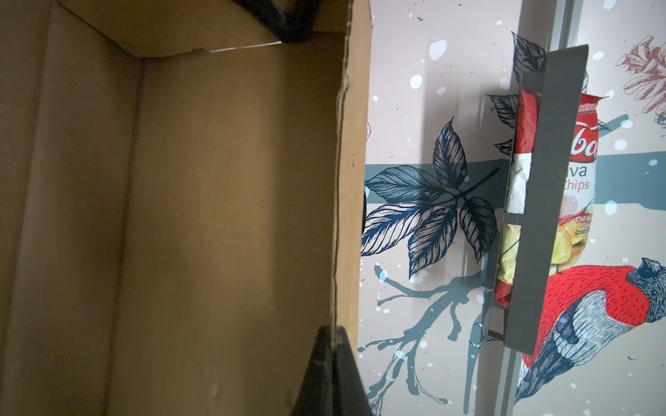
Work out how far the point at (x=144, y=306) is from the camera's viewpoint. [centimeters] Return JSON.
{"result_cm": 15.3}

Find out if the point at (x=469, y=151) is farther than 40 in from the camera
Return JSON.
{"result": false}

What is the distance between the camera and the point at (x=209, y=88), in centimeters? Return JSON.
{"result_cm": 14.5}

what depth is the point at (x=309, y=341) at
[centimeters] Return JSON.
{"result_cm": 13.2}

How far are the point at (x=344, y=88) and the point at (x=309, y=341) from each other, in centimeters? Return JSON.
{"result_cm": 12.2}

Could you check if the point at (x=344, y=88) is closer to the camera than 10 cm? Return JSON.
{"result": true}

